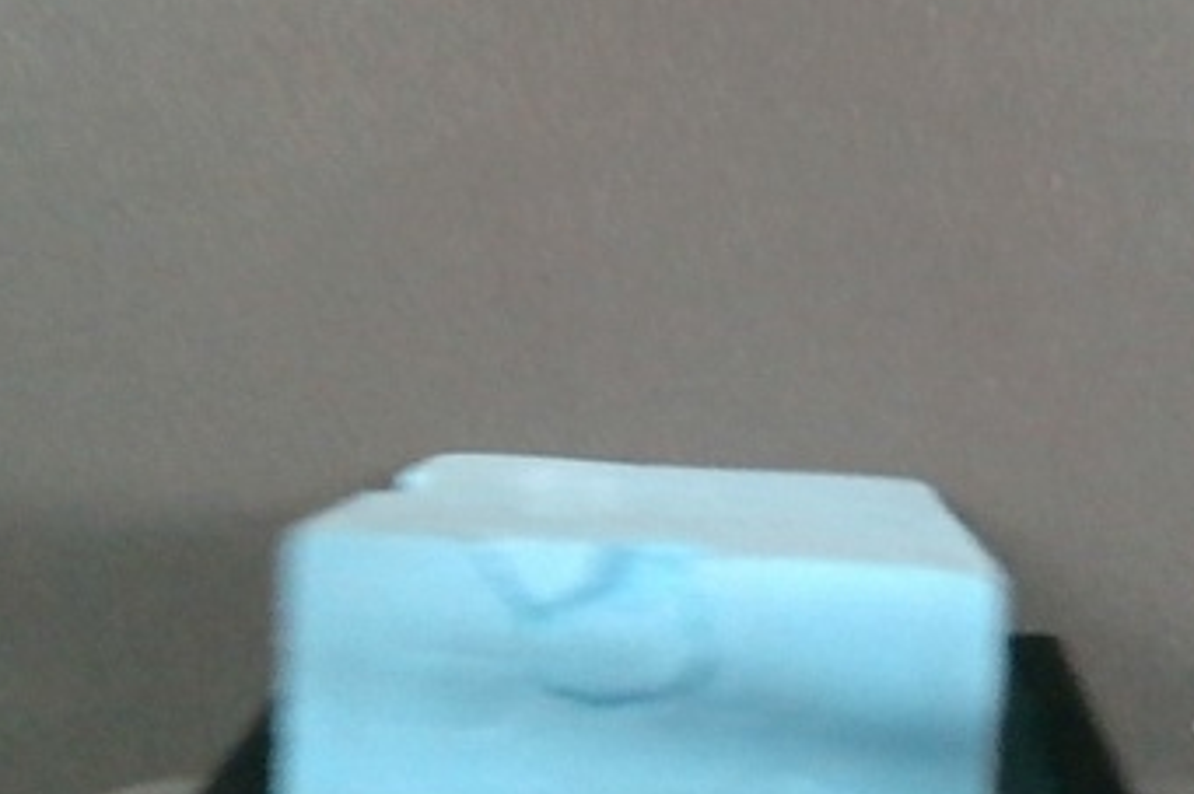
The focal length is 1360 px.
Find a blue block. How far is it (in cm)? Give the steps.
Position in the image: (639, 739)
Opposite edges: (278, 756), (992, 778)
Size in pixels = √((992 − 278)² + (778 − 756)²) = 714 px
True size ≈ 6.5 cm
Depth = focal length × true size / size in pixels = 1360 × 6.5 / 714 = 12.4 cm
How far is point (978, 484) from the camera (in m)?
0.171
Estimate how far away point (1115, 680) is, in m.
0.170
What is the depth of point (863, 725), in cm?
12.3
